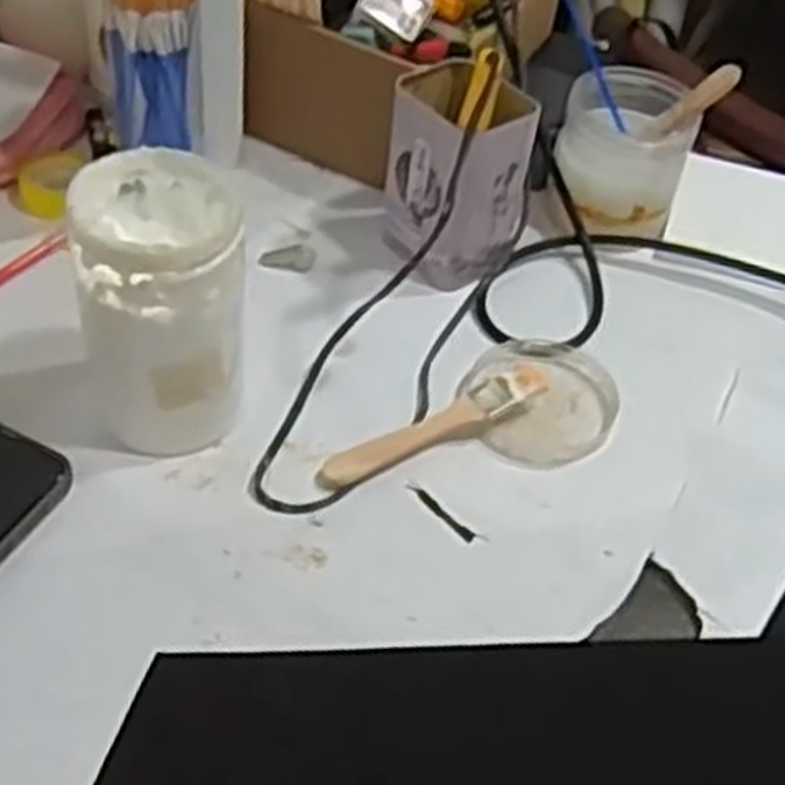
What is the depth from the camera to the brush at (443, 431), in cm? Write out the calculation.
Opposite edges: (319, 488), (547, 377)
Physical size across the view ≈ 14.0 cm
Size in pixels = sqrt((547 - 319)^2 + (488 - 377)^2) = 254 px
Focal length ≈ 1160 px
Distance from the camera = focal length * physical size / size in pixels = 1160 * 14.0 / 254 = 63.9 cm
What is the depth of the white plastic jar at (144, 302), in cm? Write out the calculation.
Opposite edges: (157, 149), (157, 458)
Physical size across the view ≈ 16.0 cm
Size in pixels = 458 - 149 = 309 px
Distance from the camera = focal length * physical size / size in pixels = 1160 * 16.0 / 309 = 60.1 cm
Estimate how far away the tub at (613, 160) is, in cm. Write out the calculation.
Opposite edges: (628, 67), (628, 238)
Physical size across the view ≈ 11.3 cm
Size in pixels = 238 - 67 = 171 px
Distance from the camera = focal length * physical size / size in pixels = 1160 * 11.3 / 171 = 76.7 cm
